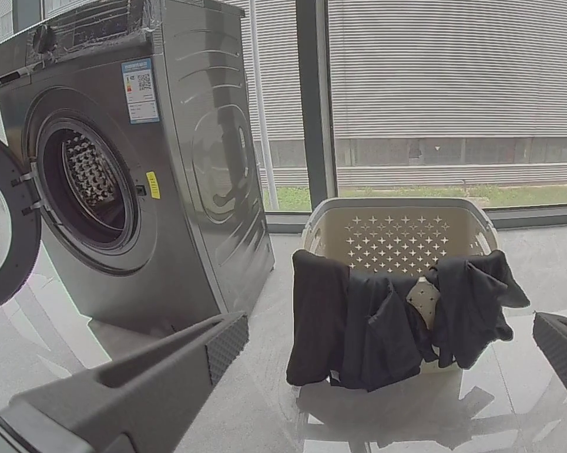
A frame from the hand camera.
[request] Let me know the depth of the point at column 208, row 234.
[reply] approximately 70.5 cm
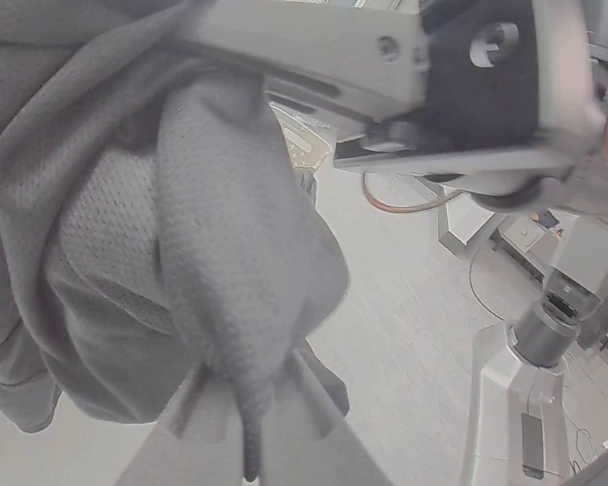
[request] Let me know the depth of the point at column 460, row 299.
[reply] approximately 148.1 cm
